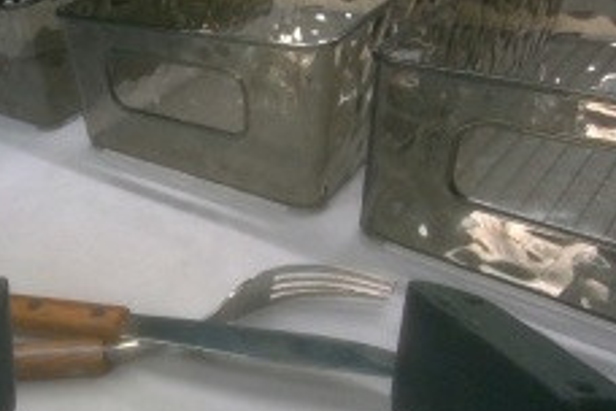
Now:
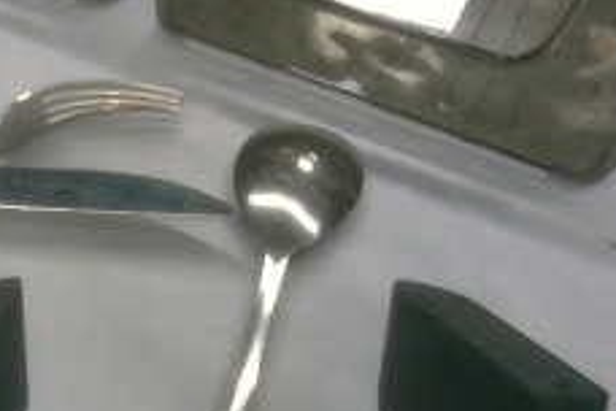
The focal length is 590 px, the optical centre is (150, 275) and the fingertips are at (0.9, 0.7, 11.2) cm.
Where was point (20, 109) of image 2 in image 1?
[252, 284]
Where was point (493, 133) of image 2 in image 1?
out of view
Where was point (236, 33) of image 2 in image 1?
[432, 240]
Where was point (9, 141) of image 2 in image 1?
[240, 308]
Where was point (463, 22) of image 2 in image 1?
out of view
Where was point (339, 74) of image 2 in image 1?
[530, 276]
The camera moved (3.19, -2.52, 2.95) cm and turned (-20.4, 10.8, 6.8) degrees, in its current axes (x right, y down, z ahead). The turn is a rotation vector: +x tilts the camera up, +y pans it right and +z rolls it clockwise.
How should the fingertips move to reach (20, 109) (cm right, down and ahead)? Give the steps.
In image 1: (252, 284)
Lens distortion: small
Without the rotation = (252, 284) rotated by (20.4, -10.8, -6.8) degrees = (129, 61)
Shift in x = 129 - 20 = 109 px
Pixels from centre = 129 - 150 = -21 px
Depth = (focal length × move right - pixels from centre × move ahead) / shift = (590 × 3.19 - (-21) × 2.95) / 109 = (1882.1 - (-61.95)) / 109 = 1944.05 / 109 = 17.8 cm
Right of the camera = (x - centre x) × depth / focal length = (20 - 150) × 17.8 / 590 = -3.9 cm
Down from the camera = (y - centre y) × depth / focal length = (109 - 275) × 17.8 / 590 = -5.0 cm
Offset = (right, down, depth) - fingertips = (-3.9, -5.0, 17.8) - (0.9, 0.7, 11.2) = (-4.8, -5.7, 6.6) cm
Between the fingers? no
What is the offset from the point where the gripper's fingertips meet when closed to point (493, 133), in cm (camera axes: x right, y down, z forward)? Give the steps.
In image 1: out of view, so can't triangulate
Estimated depth ≈ 16.9 cm
Right of the camera = (x - centre x) × depth / focal length = (493 - 150) × 16.9 / 590 = 9.8 cm
Down from the camera = (y - centre y) × depth / focal length = (133 - 275) × 16.9 / 590 = -4.1 cm
Offset = (right, down, depth) - fingertips = (9.8, -4.1, 16.9) - (0.9, 0.7, 11.2) = (8.9, -4.8, 5.7) cm
Between the fingers? no
